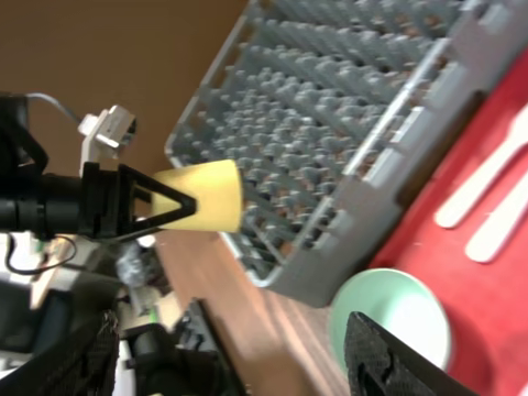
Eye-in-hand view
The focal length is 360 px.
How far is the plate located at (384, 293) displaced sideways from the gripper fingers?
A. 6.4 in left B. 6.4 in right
B
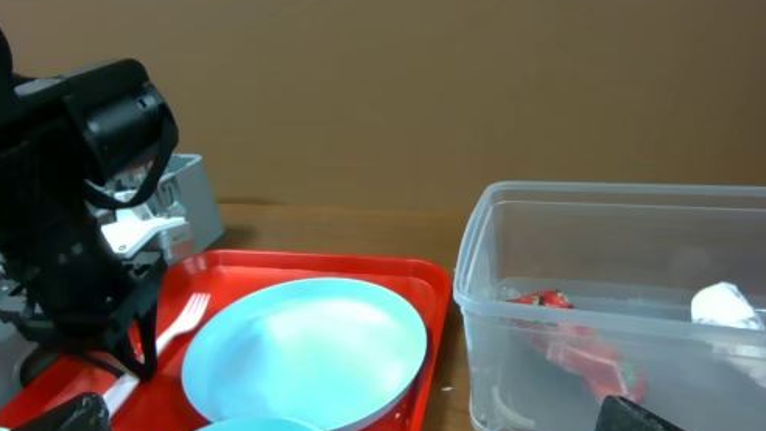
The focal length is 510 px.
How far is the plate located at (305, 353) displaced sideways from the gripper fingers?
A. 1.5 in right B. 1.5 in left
B
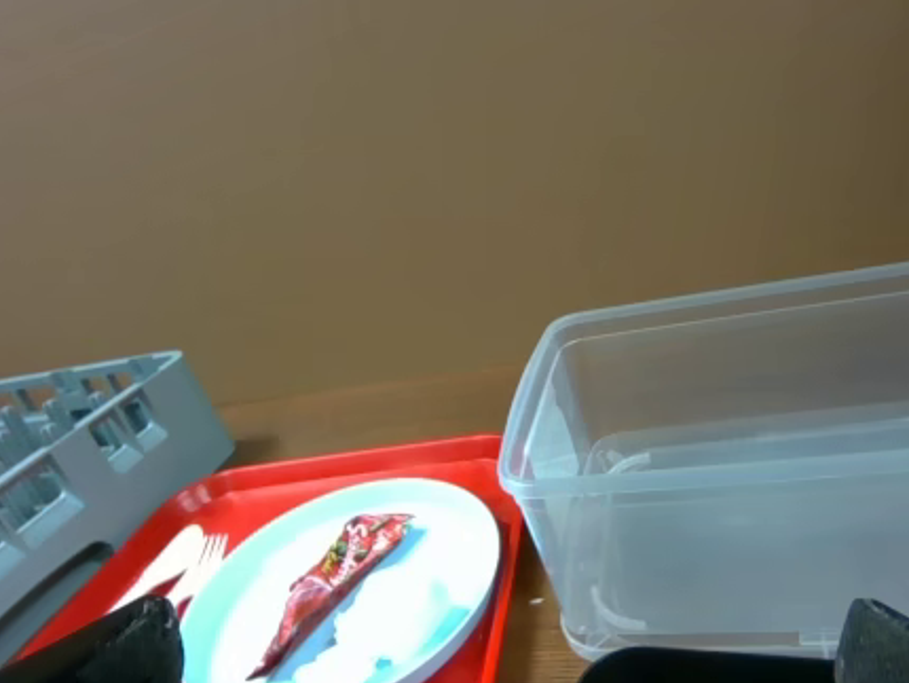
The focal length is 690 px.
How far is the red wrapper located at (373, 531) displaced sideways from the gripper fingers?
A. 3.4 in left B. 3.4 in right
A
